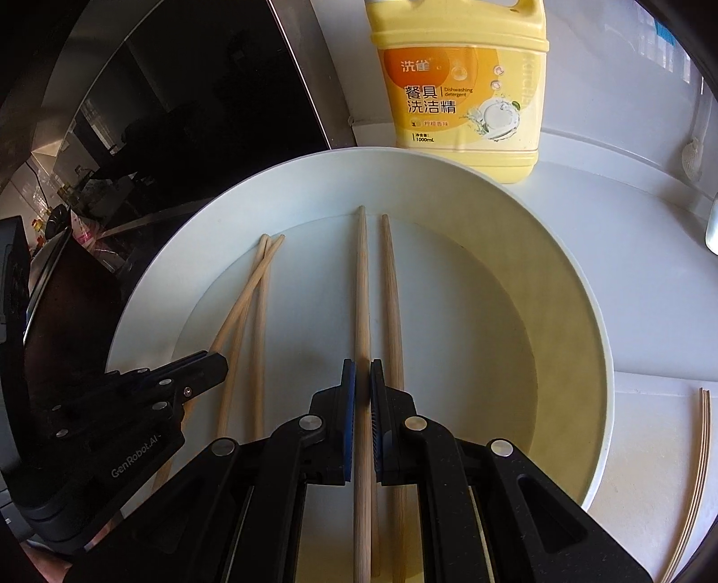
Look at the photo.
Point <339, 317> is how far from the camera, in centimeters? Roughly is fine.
About 17 centimeters.
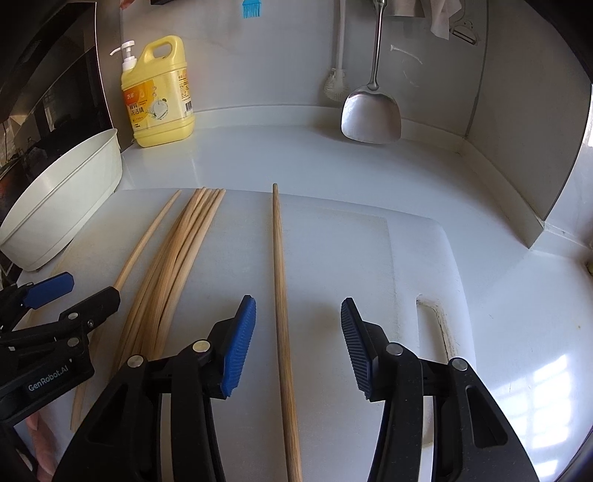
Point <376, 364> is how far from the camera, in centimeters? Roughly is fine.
About 7 centimeters.
